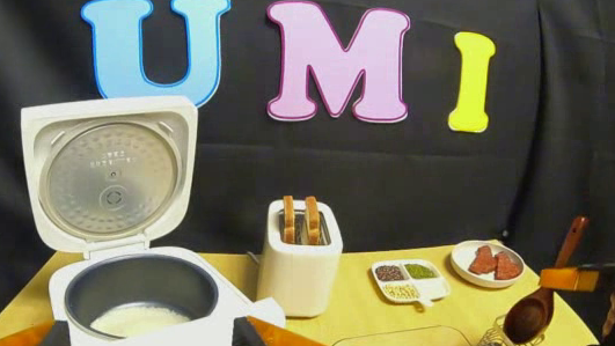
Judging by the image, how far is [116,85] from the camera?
0.688 metres

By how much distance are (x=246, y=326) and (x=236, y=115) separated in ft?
2.284

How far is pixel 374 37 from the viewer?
83.6 cm

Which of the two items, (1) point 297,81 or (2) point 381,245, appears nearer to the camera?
(1) point 297,81

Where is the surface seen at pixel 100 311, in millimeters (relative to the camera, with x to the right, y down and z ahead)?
(-289, 248, 458)

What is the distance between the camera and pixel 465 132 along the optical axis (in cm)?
99.8

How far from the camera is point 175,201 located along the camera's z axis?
53.9 cm

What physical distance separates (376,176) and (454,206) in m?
0.322

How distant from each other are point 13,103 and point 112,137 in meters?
0.465

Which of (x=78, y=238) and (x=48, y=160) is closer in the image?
(x=48, y=160)

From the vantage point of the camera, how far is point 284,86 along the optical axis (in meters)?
0.804

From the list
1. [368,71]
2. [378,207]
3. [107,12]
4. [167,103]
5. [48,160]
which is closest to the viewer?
[48,160]

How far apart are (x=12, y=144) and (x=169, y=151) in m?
0.502

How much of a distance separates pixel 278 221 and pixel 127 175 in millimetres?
298

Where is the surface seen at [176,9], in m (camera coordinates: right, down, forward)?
(-0.250, -0.397, 0.681)

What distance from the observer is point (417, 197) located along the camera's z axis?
39.55 inches

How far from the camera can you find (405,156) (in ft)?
3.128

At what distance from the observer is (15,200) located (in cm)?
68.5

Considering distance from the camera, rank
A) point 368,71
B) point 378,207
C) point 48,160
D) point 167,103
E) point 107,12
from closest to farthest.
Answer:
point 48,160 → point 167,103 → point 107,12 → point 368,71 → point 378,207

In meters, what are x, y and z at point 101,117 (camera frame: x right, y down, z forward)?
(-0.243, -0.077, 0.387)

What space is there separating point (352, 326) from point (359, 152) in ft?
1.514

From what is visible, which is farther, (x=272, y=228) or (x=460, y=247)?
(x=460, y=247)

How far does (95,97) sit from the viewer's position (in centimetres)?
68.2
